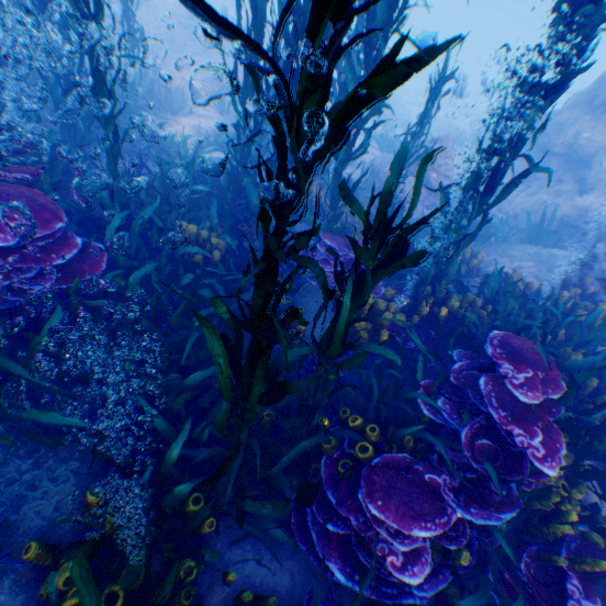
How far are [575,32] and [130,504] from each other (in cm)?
609

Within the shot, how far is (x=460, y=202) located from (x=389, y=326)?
1867 millimetres

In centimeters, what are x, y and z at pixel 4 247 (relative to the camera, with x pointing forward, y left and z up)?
(357, 300, 55)

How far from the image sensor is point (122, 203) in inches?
197

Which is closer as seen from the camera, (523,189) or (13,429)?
(13,429)

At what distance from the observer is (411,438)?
11.9ft

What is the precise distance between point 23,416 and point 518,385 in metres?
4.50

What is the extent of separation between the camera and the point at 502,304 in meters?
5.52

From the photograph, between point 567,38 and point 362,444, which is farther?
point 567,38

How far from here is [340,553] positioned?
126 inches

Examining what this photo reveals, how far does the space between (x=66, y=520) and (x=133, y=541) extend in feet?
2.25

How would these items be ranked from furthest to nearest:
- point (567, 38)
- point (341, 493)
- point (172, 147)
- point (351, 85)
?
point (172, 147) → point (351, 85) → point (567, 38) → point (341, 493)

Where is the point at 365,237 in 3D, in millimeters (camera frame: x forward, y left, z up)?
(2604, -457, 477)

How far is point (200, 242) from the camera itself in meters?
5.66

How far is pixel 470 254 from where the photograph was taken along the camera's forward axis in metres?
8.02

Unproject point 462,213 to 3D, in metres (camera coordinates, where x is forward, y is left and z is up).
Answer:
(4.59, -2.07, 1.15)

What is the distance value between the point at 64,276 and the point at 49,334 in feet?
3.47

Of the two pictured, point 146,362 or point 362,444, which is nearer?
point 362,444

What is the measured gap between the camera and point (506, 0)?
148 ft

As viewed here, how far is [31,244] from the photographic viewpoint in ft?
11.9

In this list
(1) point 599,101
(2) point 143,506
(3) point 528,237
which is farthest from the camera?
(1) point 599,101

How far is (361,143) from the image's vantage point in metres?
5.66

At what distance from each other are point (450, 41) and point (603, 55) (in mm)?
88290
